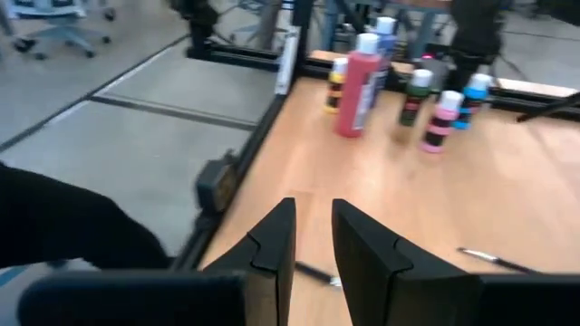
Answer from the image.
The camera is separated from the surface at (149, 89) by 8 ft.
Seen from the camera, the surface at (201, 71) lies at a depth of 9 ft.
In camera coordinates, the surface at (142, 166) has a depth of 5 ft.
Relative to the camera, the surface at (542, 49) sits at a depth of 12 ft.
